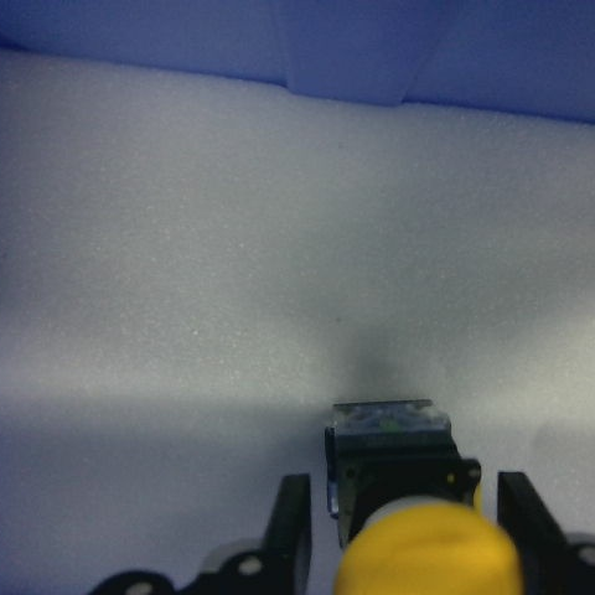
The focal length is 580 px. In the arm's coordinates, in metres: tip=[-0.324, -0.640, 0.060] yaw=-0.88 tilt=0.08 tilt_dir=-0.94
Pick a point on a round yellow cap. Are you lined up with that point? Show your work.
Round yellow cap: pixel (428, 548)
Where the gripper would land: (389, 462)
Offset right in the image ~ -0.003 m
Offset up in the image ~ 0.015 m, ignoring height (the point only appears below the landing spot because of the viewpoint)
Image right, in the arm's axes = (cos(yaw), sin(yaw)) = (cos(-0.88), sin(-0.88)) = (0.637, -0.771)
Image up, in the arm's axes = (-sin(yaw), cos(yaw)) = (0.771, 0.637)
Move = offset right * image right + offset up * image up = -0.003 * (0.637, -0.771) + 0.015 * (0.771, 0.637) = (0.010, 0.012) m
New position = tip + move = (-0.324, -0.640) + (0.010, 0.012) = (-0.314, -0.628) m
Length of the move = sqrt(0.010**2 + 0.012**2) = 0.016 m
Lined up (within 0.02 m)? 0.016 < 0.02, so yes
